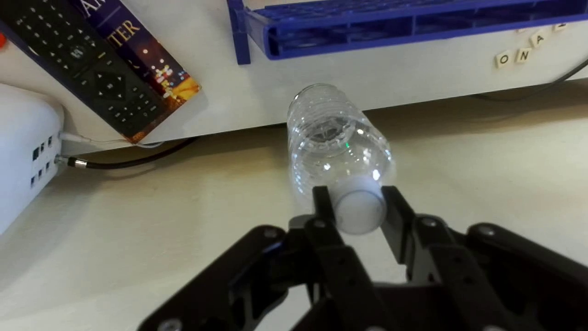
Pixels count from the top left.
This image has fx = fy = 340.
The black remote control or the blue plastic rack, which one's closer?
The blue plastic rack.
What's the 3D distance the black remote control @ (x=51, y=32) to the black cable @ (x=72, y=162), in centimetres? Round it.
14 centimeters.
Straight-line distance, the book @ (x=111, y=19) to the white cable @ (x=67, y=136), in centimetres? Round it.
14 centimeters.
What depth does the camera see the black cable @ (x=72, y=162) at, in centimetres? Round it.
38 centimeters.
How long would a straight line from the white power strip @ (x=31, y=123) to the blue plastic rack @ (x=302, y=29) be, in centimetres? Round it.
29 centimeters.
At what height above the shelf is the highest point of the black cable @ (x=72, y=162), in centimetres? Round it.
5 centimeters.
